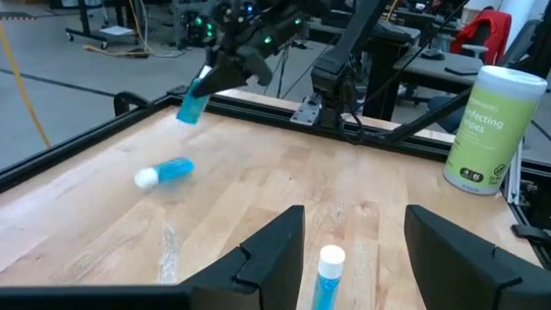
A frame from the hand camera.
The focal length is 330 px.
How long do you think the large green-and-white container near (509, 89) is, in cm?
22.4 cm.
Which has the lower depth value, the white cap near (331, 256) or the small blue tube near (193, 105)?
The white cap.
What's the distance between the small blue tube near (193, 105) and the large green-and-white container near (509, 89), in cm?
48.9 cm.
